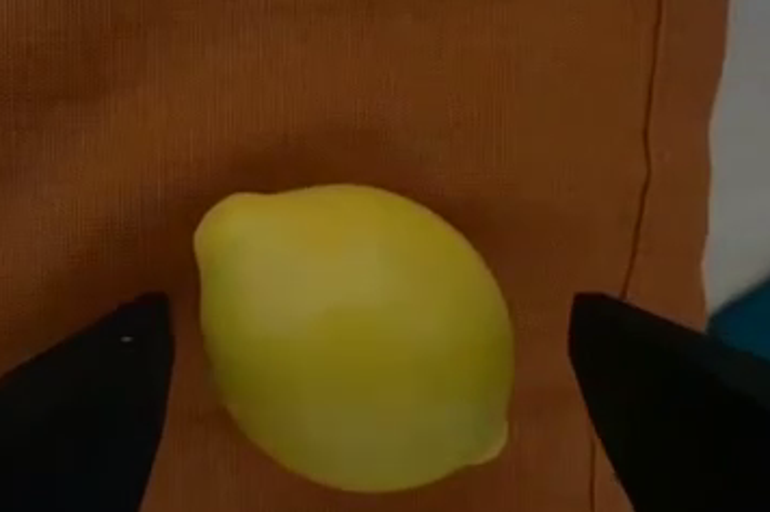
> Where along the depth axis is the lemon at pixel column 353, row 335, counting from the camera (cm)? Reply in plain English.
In this image, the depth of the lemon at pixel column 353, row 335 is roughly 9.2cm.
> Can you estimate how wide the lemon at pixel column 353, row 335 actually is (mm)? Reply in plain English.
The true width of the lemon at pixel column 353, row 335 is 44mm.
